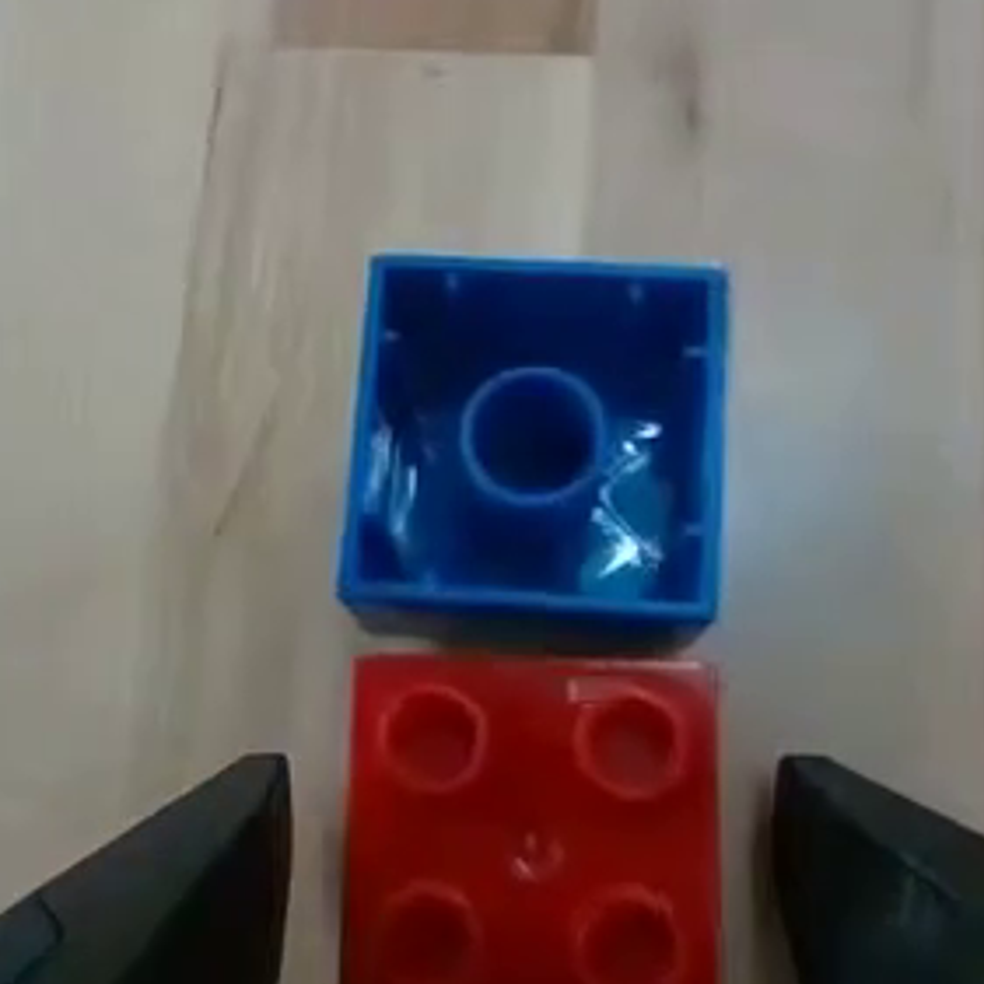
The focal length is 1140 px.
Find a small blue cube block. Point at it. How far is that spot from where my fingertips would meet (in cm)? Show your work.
Where the fingertips would meet: at (547, 814), depth ~ 11.0 cm
Small blue cube block: at (541, 376), depth ~ 9.7 cm
Ahead = object depth - fingertip depth = 9.7 - 11.0 = -1.3 cm
Right of the fingertips ~ -0.2 cm
Down from the fingertips ~ -3.9 cm
Straight-line distance = sqrt(ahead**2 + right**2 + down**2) = sqrt((-1.3)**2 + (-0.2)**2 + (-3.9)**2) = 4.1 cm
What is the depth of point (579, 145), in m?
0.129
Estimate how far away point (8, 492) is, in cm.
12.5
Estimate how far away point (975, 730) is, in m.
0.112
